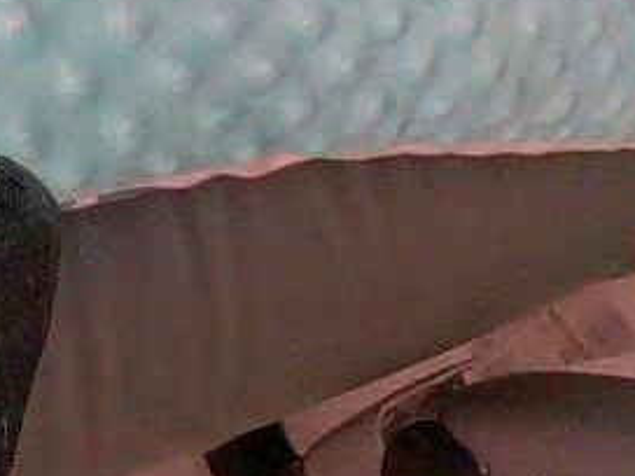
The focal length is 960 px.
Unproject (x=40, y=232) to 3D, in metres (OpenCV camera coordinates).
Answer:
(-0.027, -0.001, 0.094)

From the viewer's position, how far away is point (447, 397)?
0.48 m

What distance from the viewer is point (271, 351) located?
0.34 meters

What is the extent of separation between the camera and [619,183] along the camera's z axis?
42.3 cm

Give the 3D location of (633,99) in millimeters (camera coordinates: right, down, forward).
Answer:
(112, -49, 334)

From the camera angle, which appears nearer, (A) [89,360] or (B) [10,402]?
(B) [10,402]

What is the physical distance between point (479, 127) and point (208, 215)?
0.306ft

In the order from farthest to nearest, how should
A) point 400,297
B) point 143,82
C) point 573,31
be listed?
point 400,297 → point 573,31 → point 143,82

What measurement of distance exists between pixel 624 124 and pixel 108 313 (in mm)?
192

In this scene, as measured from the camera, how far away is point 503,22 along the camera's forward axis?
27.5 centimetres

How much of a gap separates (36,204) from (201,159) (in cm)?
14.3

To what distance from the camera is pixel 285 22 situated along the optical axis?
8.98 inches

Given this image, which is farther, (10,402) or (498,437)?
(498,437)

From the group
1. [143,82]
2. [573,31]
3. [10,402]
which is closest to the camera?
[10,402]

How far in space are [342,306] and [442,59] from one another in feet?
0.39

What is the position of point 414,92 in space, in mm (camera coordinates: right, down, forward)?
(28, -41, 266)

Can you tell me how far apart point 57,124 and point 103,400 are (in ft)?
0.44

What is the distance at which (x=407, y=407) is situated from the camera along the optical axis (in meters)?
0.50

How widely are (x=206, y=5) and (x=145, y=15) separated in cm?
1.6

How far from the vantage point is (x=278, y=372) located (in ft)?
1.15

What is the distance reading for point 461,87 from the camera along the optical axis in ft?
0.91

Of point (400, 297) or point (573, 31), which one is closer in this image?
point (573, 31)

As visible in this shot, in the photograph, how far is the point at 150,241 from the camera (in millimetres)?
305
